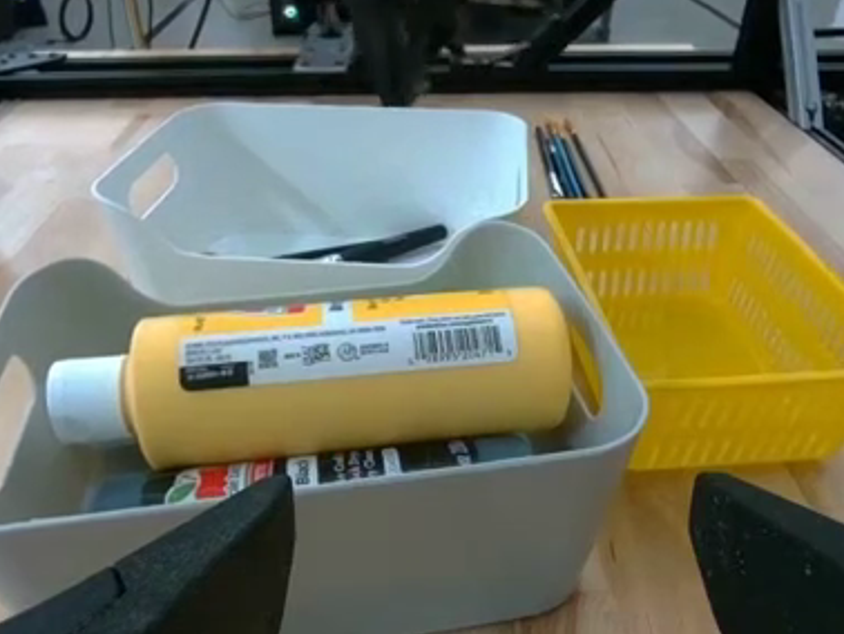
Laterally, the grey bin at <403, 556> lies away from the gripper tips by 18 mm left.
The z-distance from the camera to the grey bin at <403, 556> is 203 mm.
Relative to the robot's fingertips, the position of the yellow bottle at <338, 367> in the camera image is higher.
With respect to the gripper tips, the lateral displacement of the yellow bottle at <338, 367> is 39 mm left.
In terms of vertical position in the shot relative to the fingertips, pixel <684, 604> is further down.
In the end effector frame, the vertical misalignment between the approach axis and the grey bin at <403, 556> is 61 mm down.
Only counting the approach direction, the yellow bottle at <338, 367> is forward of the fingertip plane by 113 mm.
